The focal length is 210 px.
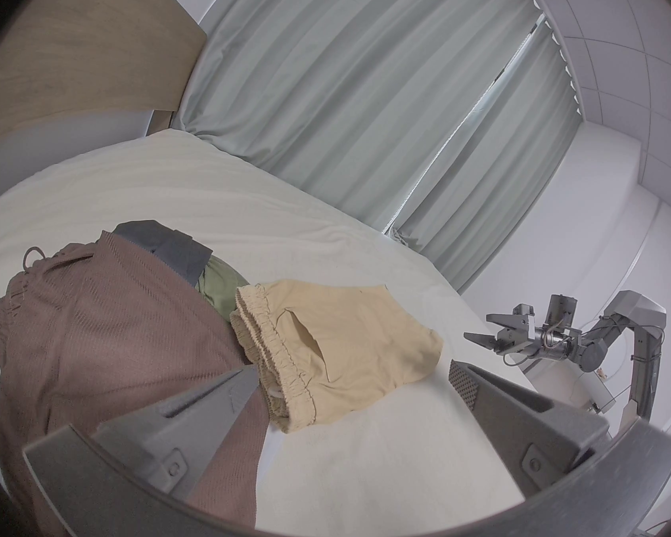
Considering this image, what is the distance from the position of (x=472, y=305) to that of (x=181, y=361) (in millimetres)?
2453

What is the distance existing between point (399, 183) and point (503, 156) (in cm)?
97.0

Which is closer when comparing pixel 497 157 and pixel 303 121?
pixel 303 121

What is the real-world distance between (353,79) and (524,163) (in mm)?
1649

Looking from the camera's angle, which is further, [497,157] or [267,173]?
[497,157]

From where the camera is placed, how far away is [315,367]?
227mm

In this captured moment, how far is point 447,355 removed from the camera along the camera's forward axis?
1.677ft

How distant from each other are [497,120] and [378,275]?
1471 millimetres

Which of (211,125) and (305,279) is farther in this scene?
(211,125)

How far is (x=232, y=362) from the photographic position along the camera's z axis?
0.596ft

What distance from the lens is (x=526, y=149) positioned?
117.1cm

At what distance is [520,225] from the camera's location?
1649 mm

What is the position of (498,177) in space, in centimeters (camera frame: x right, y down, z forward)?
(133.9, -75.5, 131.0)

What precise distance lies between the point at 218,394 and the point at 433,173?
1514 millimetres

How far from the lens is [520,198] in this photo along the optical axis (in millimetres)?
1476

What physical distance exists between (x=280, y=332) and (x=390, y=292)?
0.479m

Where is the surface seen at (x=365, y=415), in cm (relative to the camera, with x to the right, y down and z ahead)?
(4.1, 21.3, 25.7)

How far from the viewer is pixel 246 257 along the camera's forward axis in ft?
1.256

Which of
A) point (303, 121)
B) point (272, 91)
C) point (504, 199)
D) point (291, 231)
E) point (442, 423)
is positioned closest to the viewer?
point (442, 423)

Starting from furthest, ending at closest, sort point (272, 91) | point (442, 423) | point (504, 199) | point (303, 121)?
point (504, 199) → point (303, 121) → point (272, 91) → point (442, 423)

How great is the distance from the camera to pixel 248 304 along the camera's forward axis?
20.7 centimetres

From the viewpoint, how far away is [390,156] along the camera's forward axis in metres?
1.105

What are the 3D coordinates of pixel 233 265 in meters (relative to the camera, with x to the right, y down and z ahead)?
(-0.182, -0.006, 0.347)
